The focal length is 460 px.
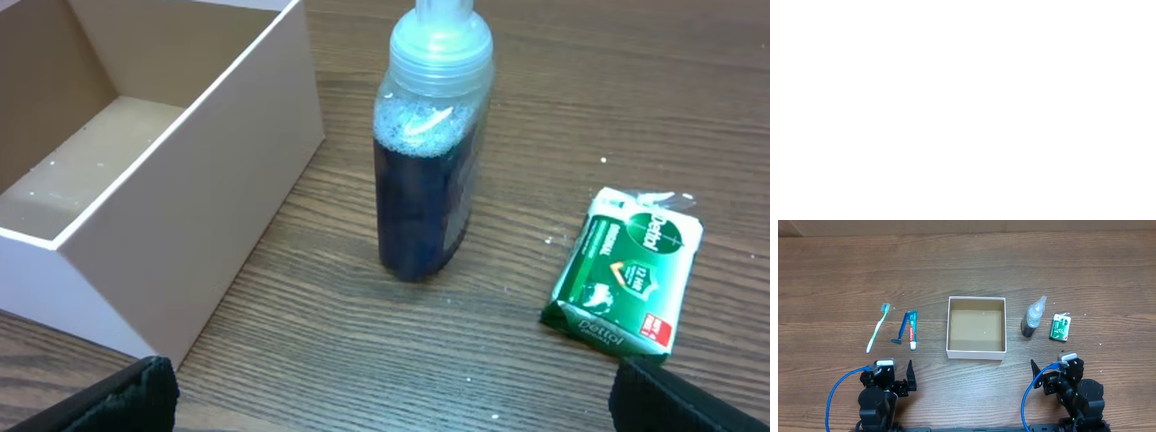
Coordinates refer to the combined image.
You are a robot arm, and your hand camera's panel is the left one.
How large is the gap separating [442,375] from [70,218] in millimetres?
249

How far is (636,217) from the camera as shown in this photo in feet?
0.804

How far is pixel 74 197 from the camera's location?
0.300 meters

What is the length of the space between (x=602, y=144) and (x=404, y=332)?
0.671 feet

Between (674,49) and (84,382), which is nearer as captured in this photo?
(84,382)

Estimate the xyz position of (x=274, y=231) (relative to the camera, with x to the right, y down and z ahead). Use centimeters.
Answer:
(-6.7, 1.0, 27.9)

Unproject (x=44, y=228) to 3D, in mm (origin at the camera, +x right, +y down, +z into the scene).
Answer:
(-212, 7, 284)

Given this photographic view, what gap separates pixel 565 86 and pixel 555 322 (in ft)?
0.733

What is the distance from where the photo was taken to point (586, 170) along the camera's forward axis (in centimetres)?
30.9

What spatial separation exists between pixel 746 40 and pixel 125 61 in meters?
0.533

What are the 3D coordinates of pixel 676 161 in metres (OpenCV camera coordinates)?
(0.200, -0.037, 0.313)

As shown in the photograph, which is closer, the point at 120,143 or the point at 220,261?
the point at 220,261

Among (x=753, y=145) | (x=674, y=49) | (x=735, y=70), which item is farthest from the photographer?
(x=674, y=49)

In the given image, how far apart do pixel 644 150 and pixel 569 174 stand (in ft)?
0.209

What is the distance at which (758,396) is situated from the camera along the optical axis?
0.210 m

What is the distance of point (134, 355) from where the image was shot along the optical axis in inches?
8.60

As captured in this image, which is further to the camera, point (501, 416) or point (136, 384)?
point (501, 416)

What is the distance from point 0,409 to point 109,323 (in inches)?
3.26

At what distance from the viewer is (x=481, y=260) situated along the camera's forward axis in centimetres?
26.3

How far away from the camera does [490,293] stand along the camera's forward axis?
0.249m

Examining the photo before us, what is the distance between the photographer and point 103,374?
223 millimetres

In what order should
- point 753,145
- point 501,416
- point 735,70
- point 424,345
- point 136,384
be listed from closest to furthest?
1. point 136,384
2. point 501,416
3. point 424,345
4. point 753,145
5. point 735,70

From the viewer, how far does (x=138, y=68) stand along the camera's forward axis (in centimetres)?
34.2
